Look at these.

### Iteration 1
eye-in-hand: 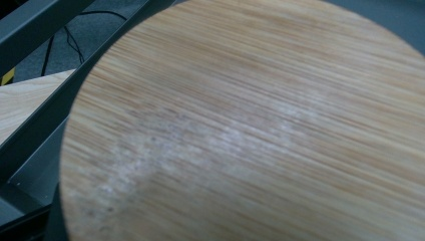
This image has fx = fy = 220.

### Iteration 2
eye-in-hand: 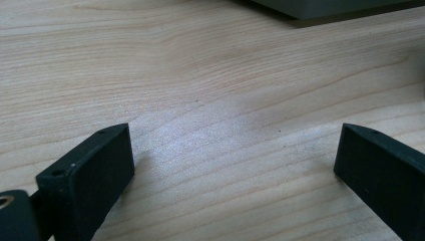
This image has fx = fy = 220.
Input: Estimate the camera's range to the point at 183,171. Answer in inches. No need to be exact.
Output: 4
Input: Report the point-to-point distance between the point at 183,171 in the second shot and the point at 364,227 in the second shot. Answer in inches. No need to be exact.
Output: 3
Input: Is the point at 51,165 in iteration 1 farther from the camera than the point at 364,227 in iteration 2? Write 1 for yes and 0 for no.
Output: 1
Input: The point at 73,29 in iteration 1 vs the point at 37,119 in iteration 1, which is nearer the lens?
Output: point at 37,119 in iteration 1
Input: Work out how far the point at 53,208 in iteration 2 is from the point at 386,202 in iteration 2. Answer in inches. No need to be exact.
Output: 4
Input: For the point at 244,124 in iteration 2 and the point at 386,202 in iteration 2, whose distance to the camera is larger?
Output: point at 244,124 in iteration 2
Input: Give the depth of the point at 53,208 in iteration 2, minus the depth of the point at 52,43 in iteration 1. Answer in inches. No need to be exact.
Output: -48
